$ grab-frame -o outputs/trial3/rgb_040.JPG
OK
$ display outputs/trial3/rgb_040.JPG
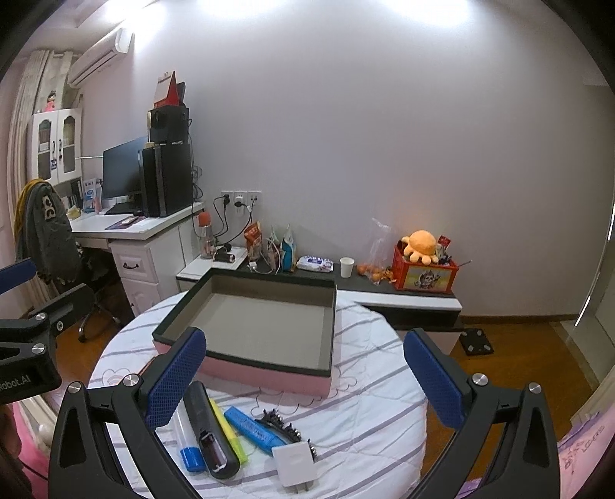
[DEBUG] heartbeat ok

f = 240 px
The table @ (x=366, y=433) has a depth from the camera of 239 mm.
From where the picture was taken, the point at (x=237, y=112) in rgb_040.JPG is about 1081 mm away.
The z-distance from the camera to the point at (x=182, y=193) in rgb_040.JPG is 1139 mm.
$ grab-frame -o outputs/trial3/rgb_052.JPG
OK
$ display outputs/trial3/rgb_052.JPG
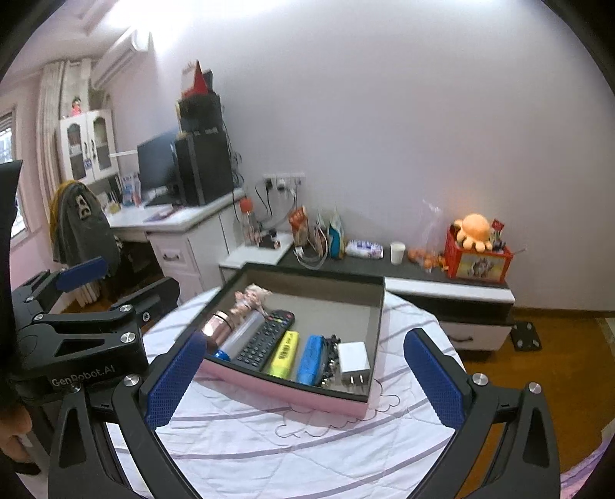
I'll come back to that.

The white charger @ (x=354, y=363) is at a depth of 293 mm.
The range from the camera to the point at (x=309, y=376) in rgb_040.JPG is 283 mm.
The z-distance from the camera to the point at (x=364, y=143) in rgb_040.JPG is 1072 mm.
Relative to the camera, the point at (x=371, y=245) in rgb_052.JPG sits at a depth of 1221 mm.
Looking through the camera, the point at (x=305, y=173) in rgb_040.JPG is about 1186 mm away.
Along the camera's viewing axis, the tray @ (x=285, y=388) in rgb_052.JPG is 253 mm out.
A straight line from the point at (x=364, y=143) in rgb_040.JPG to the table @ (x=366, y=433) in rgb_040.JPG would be 1200 mm long.
